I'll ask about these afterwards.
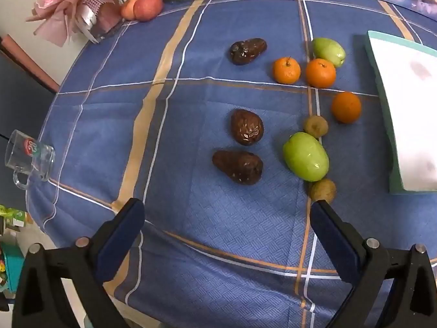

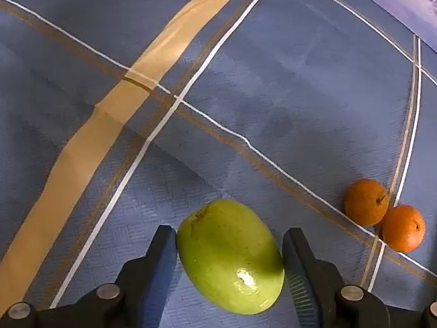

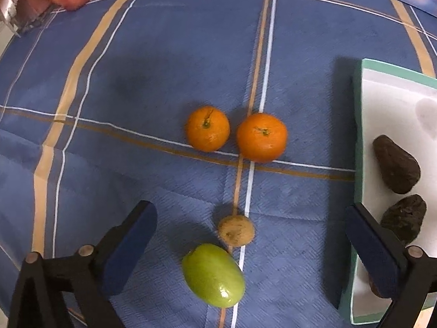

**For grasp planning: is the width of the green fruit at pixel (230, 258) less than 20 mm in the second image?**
No.

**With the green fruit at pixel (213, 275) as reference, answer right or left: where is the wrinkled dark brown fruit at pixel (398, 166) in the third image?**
Right.

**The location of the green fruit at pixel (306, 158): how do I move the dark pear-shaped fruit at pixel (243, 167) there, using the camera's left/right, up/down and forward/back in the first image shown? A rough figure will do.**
Right by 55 mm, up by 9 mm, back by 18 mm.

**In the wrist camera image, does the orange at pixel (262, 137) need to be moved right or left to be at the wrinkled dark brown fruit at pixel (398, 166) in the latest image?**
Right.

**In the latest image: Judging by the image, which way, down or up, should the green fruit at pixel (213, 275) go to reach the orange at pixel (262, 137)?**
Up.

